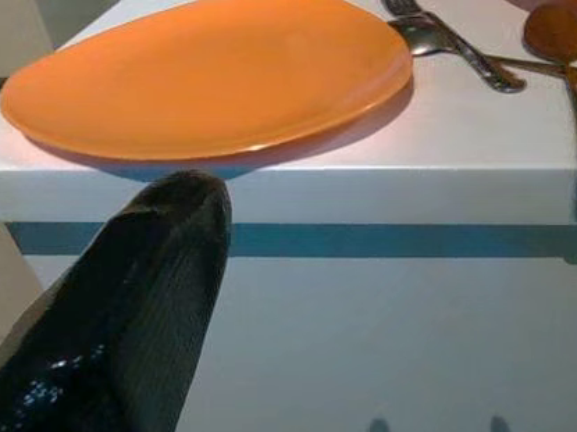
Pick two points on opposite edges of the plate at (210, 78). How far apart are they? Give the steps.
True span ≈ 21.3 cm
Endpoints: (19, 130), (394, 30)
Apparent span = √((394 - 19)² + (130 - 30)²) = 388 px
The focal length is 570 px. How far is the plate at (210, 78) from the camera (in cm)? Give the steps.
Depth = focal length × true span / apparent span = 570 × 21.3 / 388 = 31.3 cm
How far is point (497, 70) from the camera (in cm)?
32.6
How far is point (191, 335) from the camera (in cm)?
8.1
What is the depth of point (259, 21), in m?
0.396
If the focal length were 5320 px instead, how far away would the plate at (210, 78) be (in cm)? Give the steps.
Depth = focal length × true span / apparent span = 5320 × 21.3 / 388 = 292.1 cm
